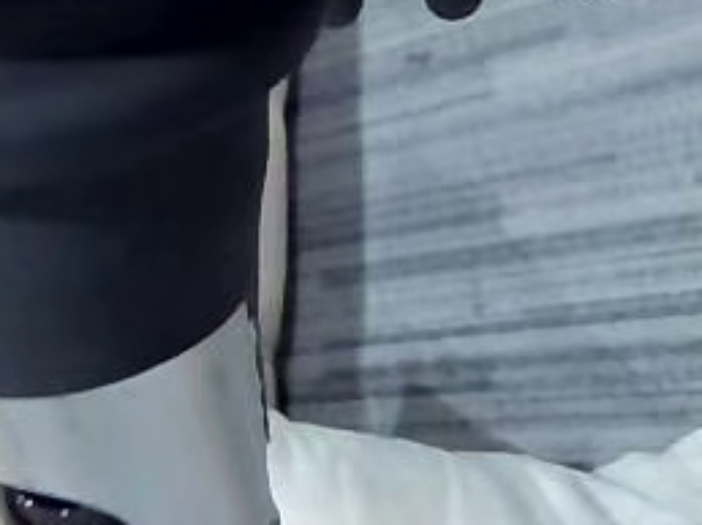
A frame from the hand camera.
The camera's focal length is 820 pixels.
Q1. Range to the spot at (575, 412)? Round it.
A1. Around 55 cm.

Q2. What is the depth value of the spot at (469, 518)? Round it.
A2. Around 43 cm.

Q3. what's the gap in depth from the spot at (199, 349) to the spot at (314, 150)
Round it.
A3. Around 64 cm.

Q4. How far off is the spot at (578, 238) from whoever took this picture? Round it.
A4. Around 58 cm.

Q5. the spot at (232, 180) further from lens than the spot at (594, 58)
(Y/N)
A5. N.

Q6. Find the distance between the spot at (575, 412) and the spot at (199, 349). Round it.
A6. Around 52 cm.

